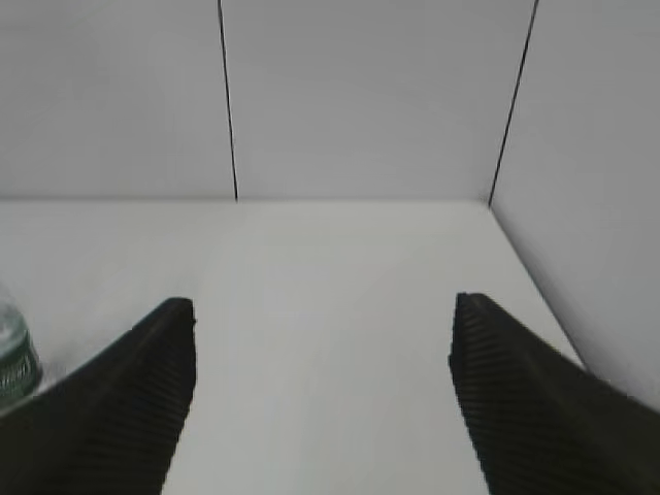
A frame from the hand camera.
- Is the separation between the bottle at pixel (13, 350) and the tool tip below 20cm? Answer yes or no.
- no
